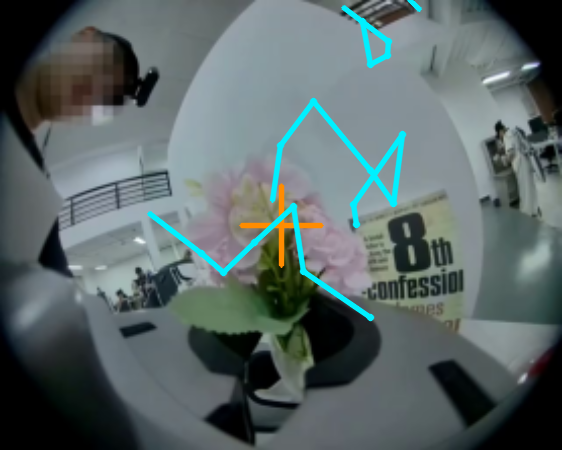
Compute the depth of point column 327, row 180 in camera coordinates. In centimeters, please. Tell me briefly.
Point column 327, row 180 sits 27.0 cm from the camera.
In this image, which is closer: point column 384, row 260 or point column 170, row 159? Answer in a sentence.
Between point column 384, row 260 and point column 170, row 159, the one that comes first in depth is point column 384, row 260.
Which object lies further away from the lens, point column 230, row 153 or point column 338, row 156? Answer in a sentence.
Checking point column 230, row 153 against point column 338, row 156, the farther from the camera turns out to be point column 230, row 153.
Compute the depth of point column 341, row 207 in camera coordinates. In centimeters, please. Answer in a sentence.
Point column 341, row 207 appears at a camera distance of 26.4 cm.
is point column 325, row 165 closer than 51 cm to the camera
yes
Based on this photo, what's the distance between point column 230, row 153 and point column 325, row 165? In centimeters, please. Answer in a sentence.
The estimated distance from point column 325, row 165 to point column 230, row 153 is 42.9 cm.
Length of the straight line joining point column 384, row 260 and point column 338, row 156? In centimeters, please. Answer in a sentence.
From point column 384, row 260 to point column 338, row 156 it is 20.9 cm.
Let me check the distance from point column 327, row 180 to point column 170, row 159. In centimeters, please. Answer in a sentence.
The distance from point column 327, row 180 to point column 170, row 159 is 326.8 cm.
